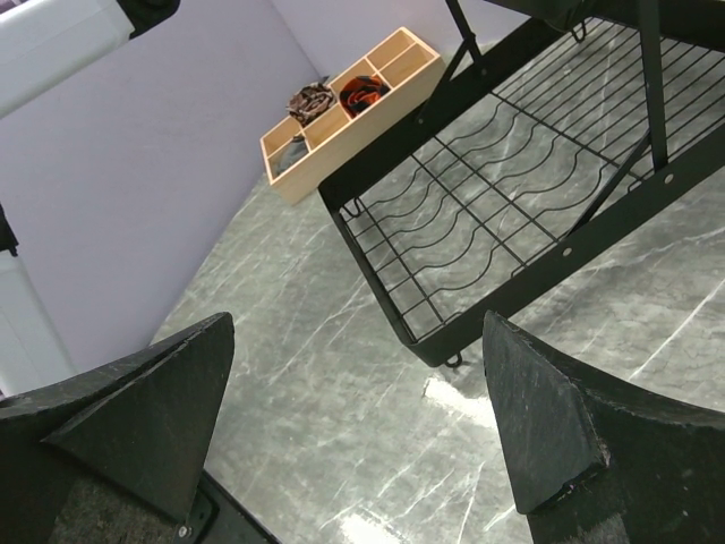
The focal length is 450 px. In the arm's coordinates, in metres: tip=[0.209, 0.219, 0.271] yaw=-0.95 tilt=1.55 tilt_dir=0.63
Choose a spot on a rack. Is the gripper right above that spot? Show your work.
Rack: at (537, 155)
Spot straight below the gripper: (558, 484)
Gap right in the picture ~ 0.061 m (measured parallel to the ground, though from here the point appears left of the landing spot)
Gap up in the picture ~ 0.330 m
Picture right, in the arm's axes = (cos(yaw), sin(yaw)) = (cos(-0.95), sin(-0.95)) = (0.582, -0.813)
Picture up, in the arm's axes = (-sin(yaw), cos(yaw)) = (0.813, 0.582)
Move = gap right * picture right + gap up * picture up = 0.061 * (0.582, -0.813) + 0.330 * (0.813, 0.582) = (0.304, 0.142) m
Goal = tip + move = (0.209, 0.219) + (0.304, 0.142) = (0.513, 0.361) m
Distance to move = sqrt(0.304**2 + 0.142**2) = 0.336 m
Lined up (within 0.02 m)? 0.336 >= 0.02, so no
